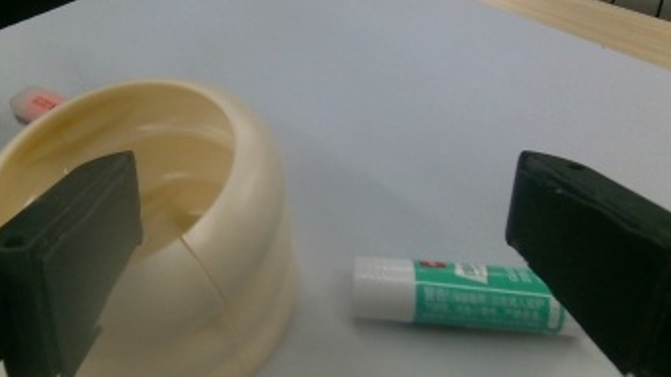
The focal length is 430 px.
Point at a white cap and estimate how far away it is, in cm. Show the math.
Position in the image: (385, 290)
Edge pixels: (384, 258), (384, 319)
Size in pixels = 319 - 258 = 61 px
Actual size: about 2.5 cm
Depth = focal length * actual size / size in pixels = 430 * 2.5 / 61 = 17.6 cm
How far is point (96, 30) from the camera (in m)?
0.39
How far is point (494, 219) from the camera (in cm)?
21.6
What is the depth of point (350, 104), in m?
0.28
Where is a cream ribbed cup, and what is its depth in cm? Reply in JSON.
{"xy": [248, 225], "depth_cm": 12.1}
